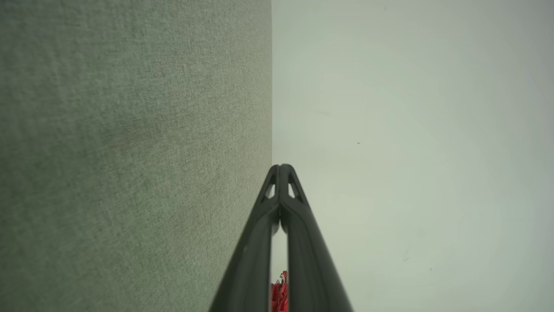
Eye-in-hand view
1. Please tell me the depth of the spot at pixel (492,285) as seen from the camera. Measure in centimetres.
41.5 centimetres.
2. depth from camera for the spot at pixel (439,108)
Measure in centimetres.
34.0 centimetres or so.
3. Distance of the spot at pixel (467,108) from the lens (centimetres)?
Roughly 33.5 centimetres from the viewpoint.
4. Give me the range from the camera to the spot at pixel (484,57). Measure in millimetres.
Around 315 millimetres.
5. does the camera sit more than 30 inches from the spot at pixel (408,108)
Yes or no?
No.
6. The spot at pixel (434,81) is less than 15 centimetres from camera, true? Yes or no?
No.
